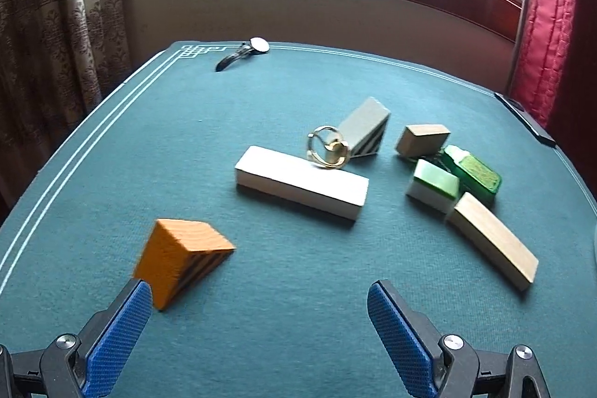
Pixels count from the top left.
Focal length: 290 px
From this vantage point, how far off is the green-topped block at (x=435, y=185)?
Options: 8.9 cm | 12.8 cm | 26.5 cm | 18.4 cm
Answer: 18.4 cm
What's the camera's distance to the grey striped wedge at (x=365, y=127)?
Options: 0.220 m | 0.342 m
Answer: 0.220 m
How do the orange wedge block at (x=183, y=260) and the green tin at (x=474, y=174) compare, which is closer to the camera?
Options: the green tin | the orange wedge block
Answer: the orange wedge block
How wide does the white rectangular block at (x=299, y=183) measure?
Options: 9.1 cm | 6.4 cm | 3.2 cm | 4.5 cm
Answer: 3.2 cm
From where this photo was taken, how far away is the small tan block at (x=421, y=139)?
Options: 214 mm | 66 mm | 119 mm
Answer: 214 mm
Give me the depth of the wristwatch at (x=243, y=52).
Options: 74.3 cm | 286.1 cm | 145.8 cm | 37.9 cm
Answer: 37.9 cm
